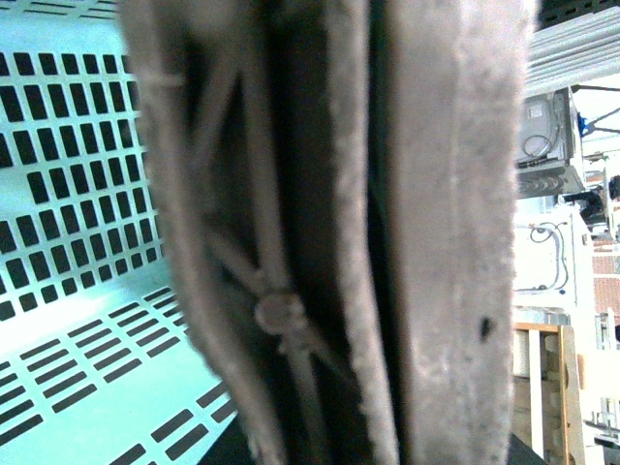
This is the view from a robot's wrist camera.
From the viewpoint of this photo, the surface at (97, 87) is 262 millimetres away.
From the viewpoint of this photo, the surface at (36, 366) is 246 millimetres away.
From the viewpoint of this photo, the surface at (106, 147) is 276 millimetres away.
From the viewpoint of this photo, the surface at (99, 300) is 290 millimetres away.
From the viewpoint of this photo, the surface at (67, 61) is 241 millimetres away.
From the viewpoint of this photo, the surface at (33, 394) is 229 millimetres away.
